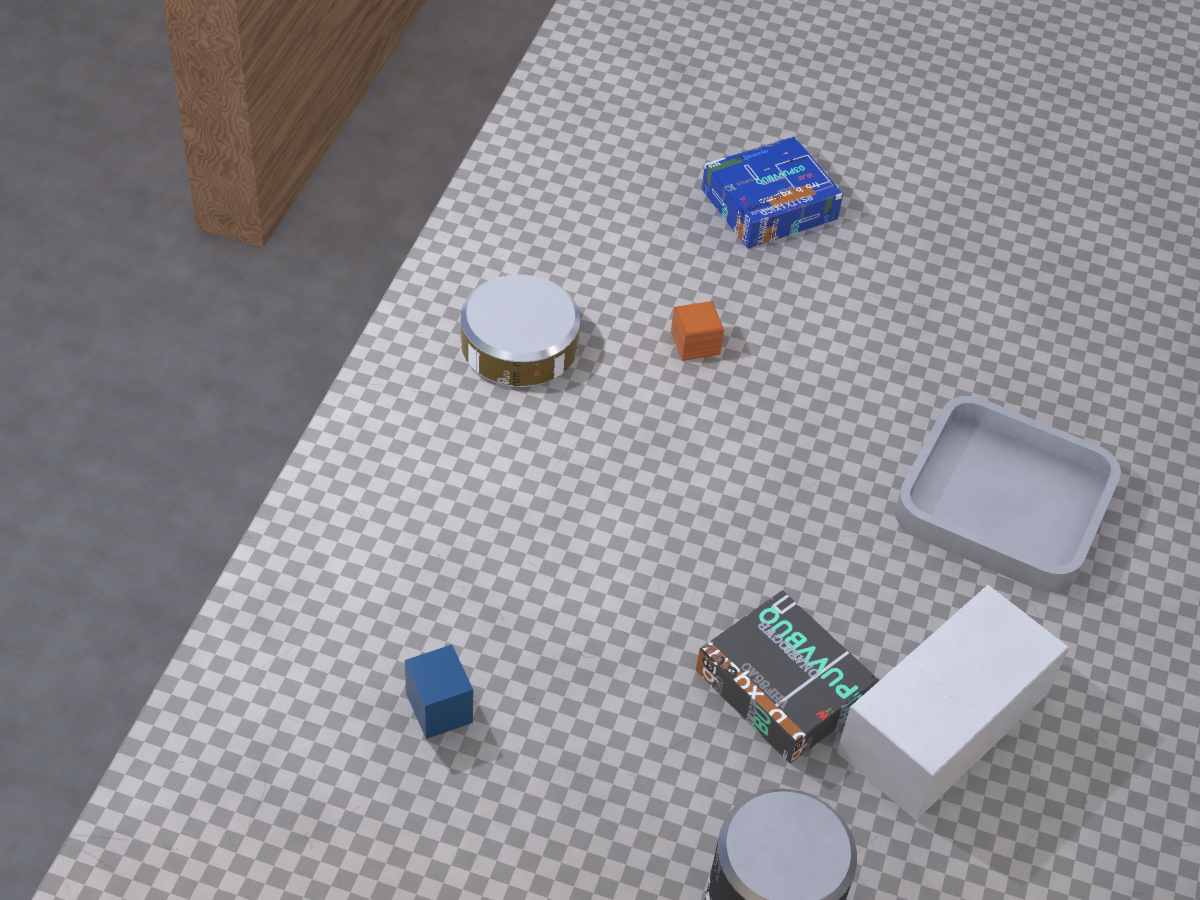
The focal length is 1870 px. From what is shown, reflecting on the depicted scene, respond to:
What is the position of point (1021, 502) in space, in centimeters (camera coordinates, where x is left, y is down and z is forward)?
(-28.9, 3.6, 128.2)

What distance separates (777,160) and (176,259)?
1169 millimetres

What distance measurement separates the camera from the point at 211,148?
2.313 metres

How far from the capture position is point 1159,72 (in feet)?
5.238

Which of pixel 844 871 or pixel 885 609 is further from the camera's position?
pixel 885 609

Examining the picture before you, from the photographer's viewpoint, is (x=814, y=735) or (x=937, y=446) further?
(x=937, y=446)

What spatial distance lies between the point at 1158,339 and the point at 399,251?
1.256m

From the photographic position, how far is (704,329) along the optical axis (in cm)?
133.2

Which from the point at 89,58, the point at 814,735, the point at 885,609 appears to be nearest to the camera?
the point at 814,735

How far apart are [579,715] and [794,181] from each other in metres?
0.495

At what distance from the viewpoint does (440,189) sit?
8.249 ft

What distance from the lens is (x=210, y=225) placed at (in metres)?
2.421

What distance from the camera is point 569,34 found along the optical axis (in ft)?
5.193

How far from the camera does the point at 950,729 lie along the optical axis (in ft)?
3.614

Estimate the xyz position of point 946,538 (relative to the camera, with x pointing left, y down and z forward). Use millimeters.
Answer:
(-231, 59, 1246)

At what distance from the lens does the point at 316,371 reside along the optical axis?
2.294m

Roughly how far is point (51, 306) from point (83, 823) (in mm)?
1364
